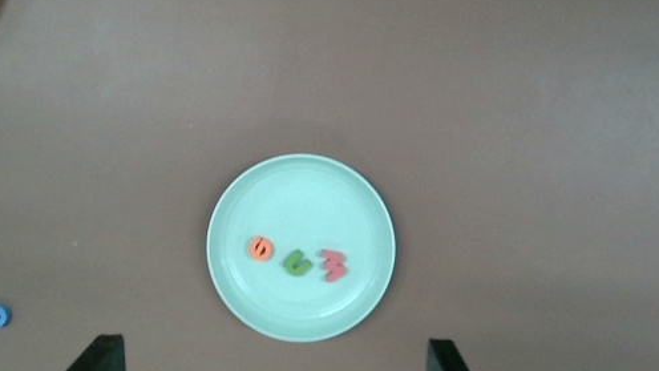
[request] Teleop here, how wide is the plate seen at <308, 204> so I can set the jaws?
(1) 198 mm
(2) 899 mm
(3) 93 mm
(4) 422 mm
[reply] (1) 198 mm
